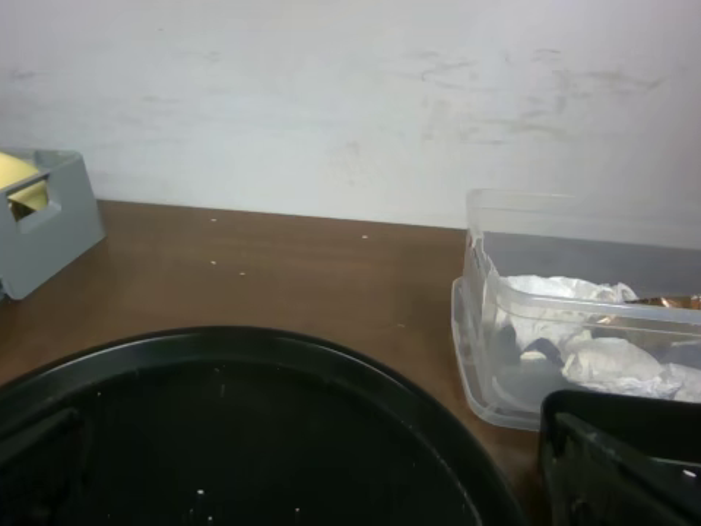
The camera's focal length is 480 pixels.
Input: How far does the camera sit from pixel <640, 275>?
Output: Approx. 17.8in
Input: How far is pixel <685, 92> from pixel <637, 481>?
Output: Approx. 23.1in
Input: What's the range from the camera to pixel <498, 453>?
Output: Approx. 12.2in
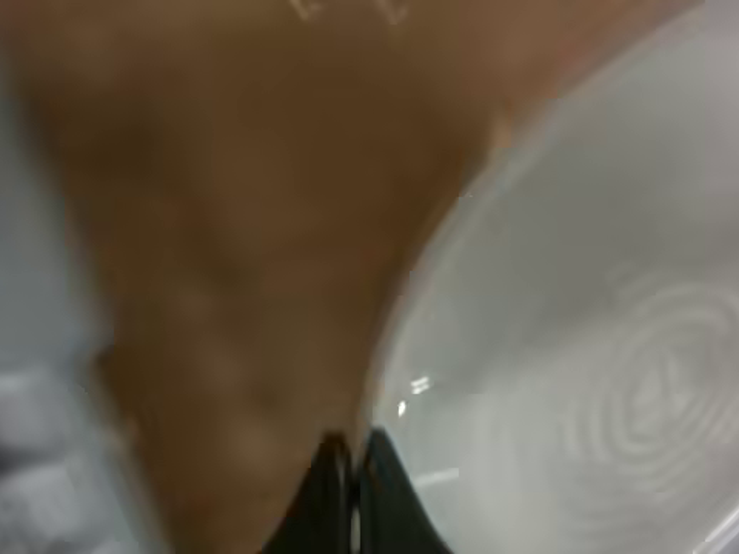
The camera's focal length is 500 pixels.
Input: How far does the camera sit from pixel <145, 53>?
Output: Approx. 8.6in
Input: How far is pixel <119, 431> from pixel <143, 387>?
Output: Approx. 1.0in
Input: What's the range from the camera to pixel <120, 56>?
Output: Approx. 8.6in
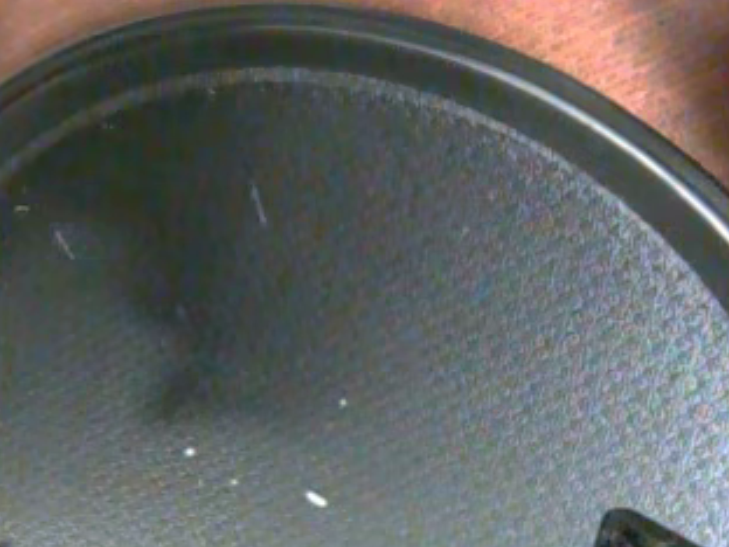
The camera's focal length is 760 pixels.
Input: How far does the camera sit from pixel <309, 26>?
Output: Approx. 8.5in
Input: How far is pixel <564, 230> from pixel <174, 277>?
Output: Approx. 4.8in
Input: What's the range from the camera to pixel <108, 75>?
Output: Approx. 9.3in
